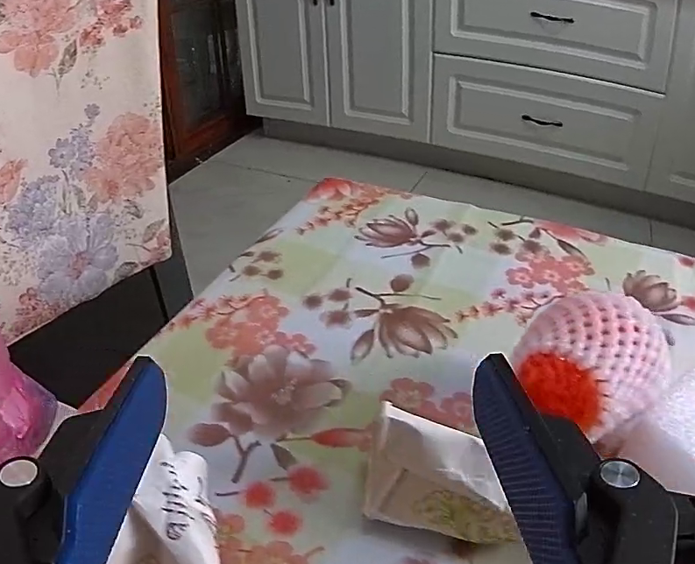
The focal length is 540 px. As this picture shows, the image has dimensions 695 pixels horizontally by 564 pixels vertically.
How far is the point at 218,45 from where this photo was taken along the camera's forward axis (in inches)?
78.99

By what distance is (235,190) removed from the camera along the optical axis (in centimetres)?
181.5

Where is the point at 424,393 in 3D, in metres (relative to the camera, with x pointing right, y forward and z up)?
(0.046, 0.317, -0.067)

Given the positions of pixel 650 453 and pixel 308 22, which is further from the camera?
pixel 308 22

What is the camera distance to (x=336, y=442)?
11.51 inches

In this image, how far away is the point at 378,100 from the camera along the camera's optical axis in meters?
1.775

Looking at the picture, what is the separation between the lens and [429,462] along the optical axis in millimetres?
227

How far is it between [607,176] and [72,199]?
1.515 meters

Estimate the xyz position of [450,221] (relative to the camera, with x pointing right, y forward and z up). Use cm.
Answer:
(9.0, 46.0, 5.2)

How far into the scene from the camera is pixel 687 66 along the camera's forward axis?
122.7cm

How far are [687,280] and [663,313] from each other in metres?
0.056

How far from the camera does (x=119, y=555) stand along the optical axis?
21.1cm

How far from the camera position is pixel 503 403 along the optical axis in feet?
0.340

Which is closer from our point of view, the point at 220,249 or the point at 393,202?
the point at 393,202

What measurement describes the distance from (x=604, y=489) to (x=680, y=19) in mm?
1594

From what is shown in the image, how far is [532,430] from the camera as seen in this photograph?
0.299 feet

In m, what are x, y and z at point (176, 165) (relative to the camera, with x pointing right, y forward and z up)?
(-0.648, 1.946, 0.438)

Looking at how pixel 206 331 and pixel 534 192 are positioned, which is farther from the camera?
pixel 534 192

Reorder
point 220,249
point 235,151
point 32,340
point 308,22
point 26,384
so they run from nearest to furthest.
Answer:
1. point 26,384
2. point 32,340
3. point 220,249
4. point 308,22
5. point 235,151

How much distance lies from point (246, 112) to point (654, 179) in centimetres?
153.0

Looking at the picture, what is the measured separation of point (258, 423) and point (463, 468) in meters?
0.130

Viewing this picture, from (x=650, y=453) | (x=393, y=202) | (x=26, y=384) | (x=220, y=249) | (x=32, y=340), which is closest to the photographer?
(x=650, y=453)

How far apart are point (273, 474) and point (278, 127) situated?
1.945 meters
